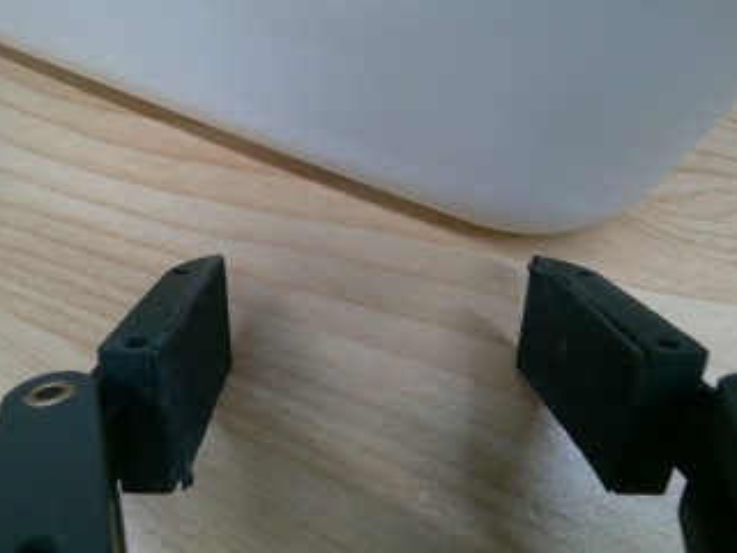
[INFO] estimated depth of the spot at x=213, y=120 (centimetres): 12
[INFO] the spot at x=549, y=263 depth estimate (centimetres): 9
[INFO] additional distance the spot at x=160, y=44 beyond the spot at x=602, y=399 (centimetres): 3
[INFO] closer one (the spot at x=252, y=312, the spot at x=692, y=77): spot at x=692, y=77
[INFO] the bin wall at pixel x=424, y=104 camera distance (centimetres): 9
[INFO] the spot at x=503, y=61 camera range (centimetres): 8
